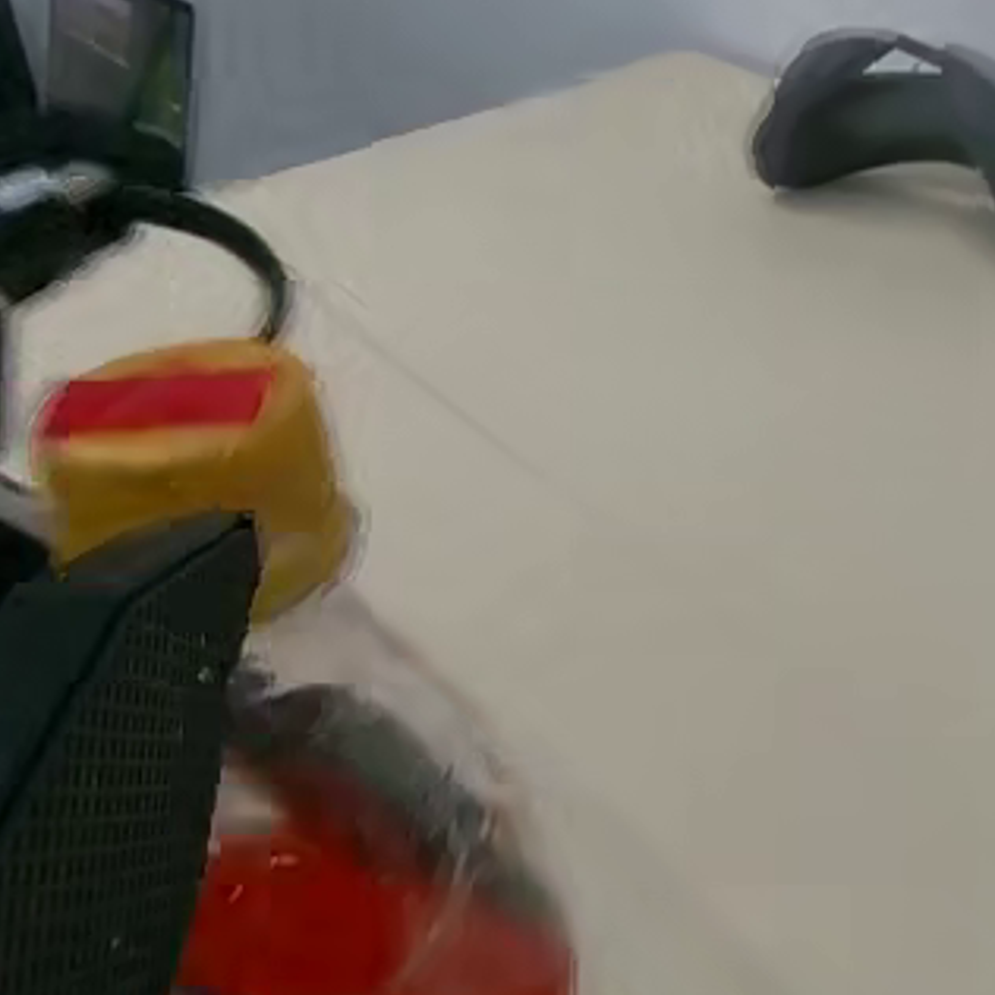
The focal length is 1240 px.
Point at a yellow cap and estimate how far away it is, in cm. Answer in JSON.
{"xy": [190, 429], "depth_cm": 11.7}
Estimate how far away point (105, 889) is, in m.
0.070
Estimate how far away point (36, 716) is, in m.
0.066
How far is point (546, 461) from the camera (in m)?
0.471
